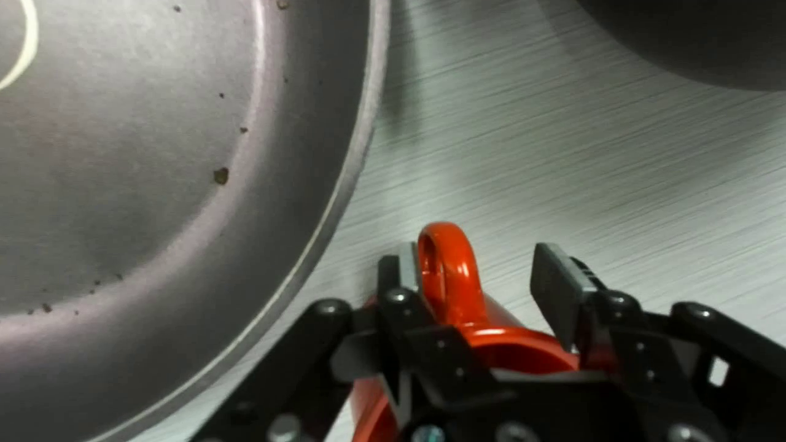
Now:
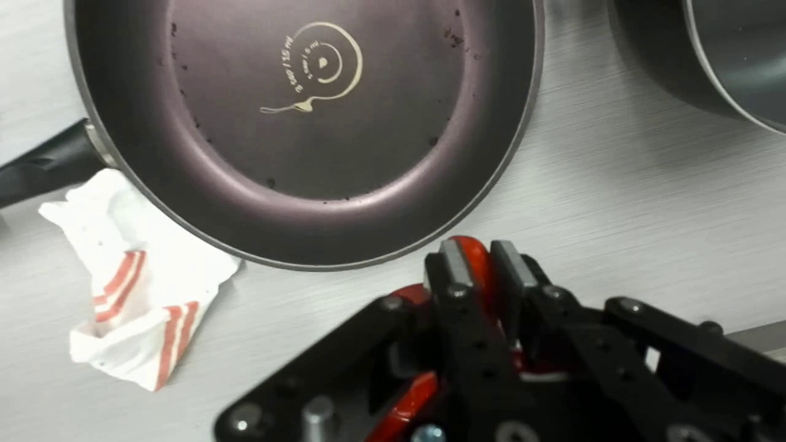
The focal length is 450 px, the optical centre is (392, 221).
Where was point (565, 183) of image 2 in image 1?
[489, 243]
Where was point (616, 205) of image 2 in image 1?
hidden
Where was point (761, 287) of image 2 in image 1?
out of view
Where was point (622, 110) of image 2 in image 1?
[568, 104]
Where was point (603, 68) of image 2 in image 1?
[525, 28]
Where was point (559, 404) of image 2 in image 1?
on the gripper
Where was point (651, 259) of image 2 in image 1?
hidden
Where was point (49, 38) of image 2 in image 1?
out of view
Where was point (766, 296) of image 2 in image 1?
out of view
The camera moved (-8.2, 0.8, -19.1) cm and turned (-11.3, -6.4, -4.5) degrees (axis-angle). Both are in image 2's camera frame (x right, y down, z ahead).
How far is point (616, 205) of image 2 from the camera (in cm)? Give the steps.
Same point in image 1: hidden, so can't triangulate
Depth ≈ 40.8 cm
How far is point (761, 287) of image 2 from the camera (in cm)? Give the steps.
Same point in image 1: out of view, so can't triangulate
Depth ≈ 44.5 cm
